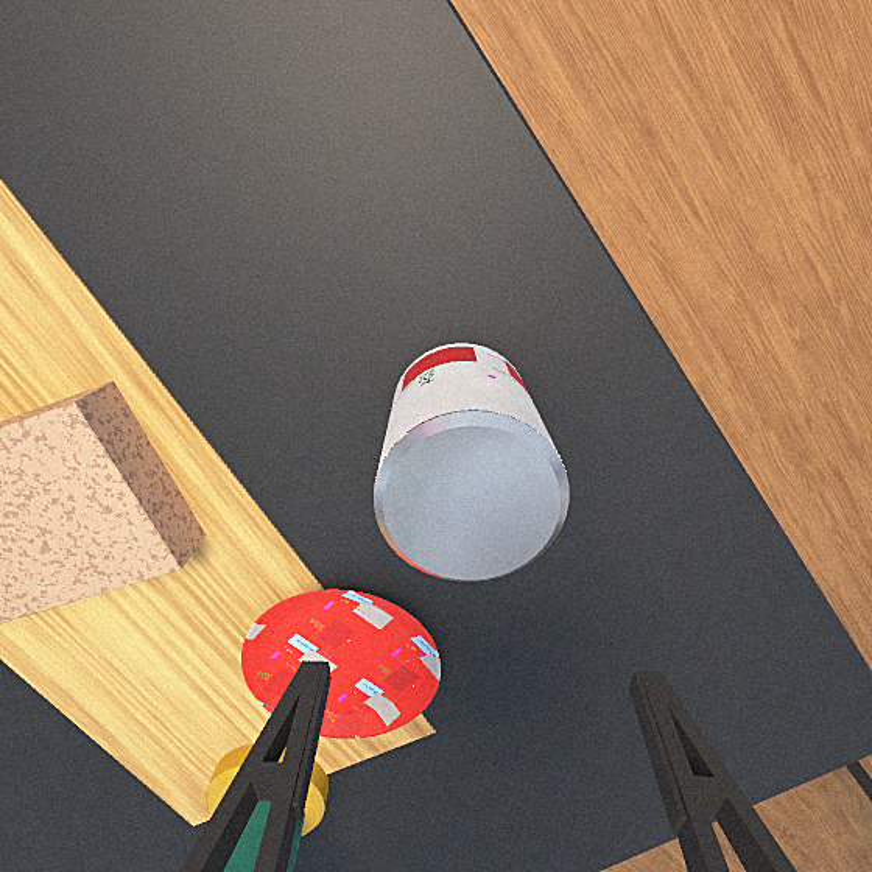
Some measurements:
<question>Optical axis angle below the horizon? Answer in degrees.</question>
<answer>67</answer>
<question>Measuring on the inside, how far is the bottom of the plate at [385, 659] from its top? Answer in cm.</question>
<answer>0.8</answer>
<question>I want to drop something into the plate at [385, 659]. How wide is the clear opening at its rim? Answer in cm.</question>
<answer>13.1</answer>
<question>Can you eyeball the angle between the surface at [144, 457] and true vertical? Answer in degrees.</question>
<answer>0</answer>
